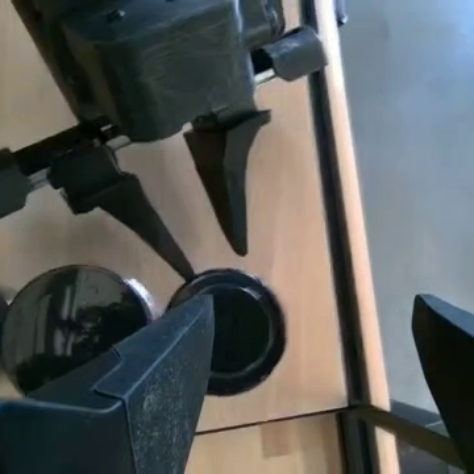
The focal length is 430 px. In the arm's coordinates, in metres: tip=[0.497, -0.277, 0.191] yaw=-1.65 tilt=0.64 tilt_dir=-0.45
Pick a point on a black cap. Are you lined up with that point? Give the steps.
Black cap: pixel (248, 349)
Where the gripper would land if it went straight down: (271, 318)
Error right in the picture ≈ -0.008 m
Error up in the picture ≈ -0.011 m
Picture right, in the arm's axes = (cos(yaw), sin(yaw)) = (cos(-1.65), sin(-1.65)) = (-0.079, -0.997)
Picture up, in the arm's axes = (-sin(yaw), cos(yaw)) = (0.997, -0.079)
Move = error right × picture right + error up × picture up = -0.008 × (-0.079, -0.997) + (-0.011) × (0.997, -0.079) = (-0.010, 0.009) m
Target = tip + move = (0.497, -0.277) + (-0.010, 0.009) = (0.487, -0.268) m
Length of the move = √((-0.010)² + 0.009²) = 0.013 m
Lined up (within 0.02 m)? 0.013 < 0.02, so yes
